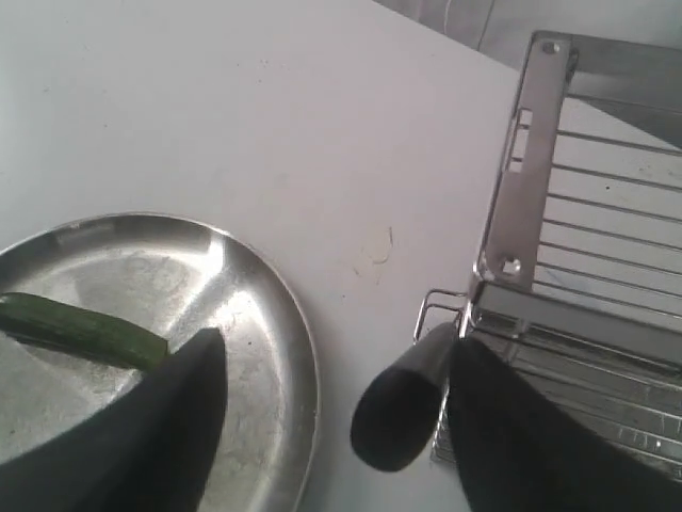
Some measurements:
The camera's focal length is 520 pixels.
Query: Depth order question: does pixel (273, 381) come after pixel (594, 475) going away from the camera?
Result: yes
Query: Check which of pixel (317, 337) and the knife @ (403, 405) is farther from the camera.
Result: pixel (317, 337)
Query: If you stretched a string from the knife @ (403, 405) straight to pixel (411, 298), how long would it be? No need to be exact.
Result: 0.23 metres
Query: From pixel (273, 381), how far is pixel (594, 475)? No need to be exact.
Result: 0.27 metres
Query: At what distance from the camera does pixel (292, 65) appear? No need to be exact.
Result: 0.48 metres
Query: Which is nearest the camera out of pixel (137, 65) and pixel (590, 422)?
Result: pixel (590, 422)
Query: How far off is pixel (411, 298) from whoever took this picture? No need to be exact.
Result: 0.35 metres
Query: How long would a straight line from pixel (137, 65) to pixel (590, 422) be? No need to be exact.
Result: 0.46 metres
